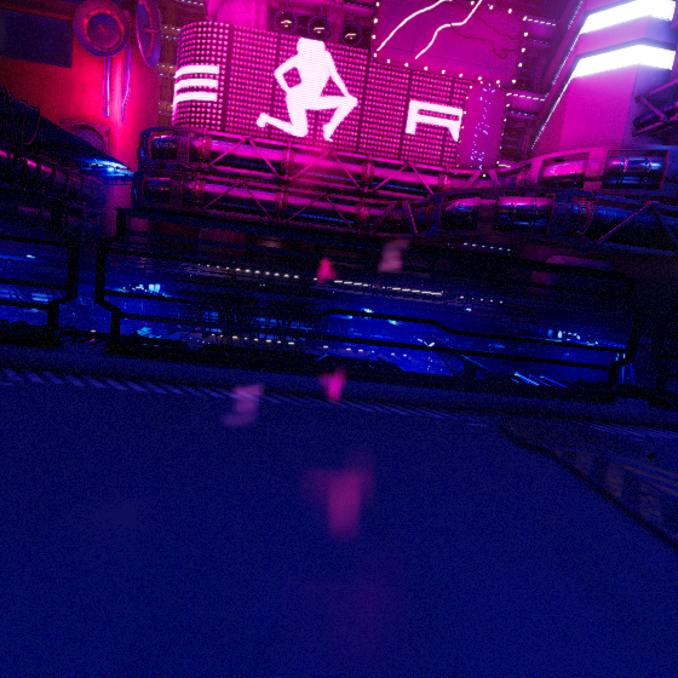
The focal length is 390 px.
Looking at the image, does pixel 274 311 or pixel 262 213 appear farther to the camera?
pixel 262 213

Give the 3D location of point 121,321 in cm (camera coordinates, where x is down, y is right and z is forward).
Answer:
(-72, -865, 1513)

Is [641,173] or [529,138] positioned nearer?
[641,173]

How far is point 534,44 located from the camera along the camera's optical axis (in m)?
25.8

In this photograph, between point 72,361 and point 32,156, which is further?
point 32,156

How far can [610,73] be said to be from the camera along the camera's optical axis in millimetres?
22309

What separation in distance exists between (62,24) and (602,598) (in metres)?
44.6

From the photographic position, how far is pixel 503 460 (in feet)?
8.63

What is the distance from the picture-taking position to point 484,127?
25.3 m

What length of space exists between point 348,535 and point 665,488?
6.99 feet

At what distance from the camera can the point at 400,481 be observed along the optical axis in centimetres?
218

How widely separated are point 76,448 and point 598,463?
324 centimetres

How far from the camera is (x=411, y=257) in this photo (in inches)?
1121

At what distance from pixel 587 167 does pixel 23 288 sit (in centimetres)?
2523

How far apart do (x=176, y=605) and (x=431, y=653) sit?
794 millimetres

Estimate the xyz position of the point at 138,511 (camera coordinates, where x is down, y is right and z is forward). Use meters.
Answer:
(0.72, -0.84, 1.64)

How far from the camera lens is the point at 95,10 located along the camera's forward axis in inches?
1102

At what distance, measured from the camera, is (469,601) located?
1.44m

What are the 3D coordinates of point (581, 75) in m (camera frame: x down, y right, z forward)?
(-16.42, 15.05, 23.68)

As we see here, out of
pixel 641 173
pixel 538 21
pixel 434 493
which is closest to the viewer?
pixel 434 493

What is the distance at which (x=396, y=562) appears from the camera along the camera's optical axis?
1571 mm

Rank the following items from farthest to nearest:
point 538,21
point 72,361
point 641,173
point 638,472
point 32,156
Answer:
point 538,21 → point 32,156 → point 641,173 → point 72,361 → point 638,472

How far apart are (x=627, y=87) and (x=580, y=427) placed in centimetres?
2784
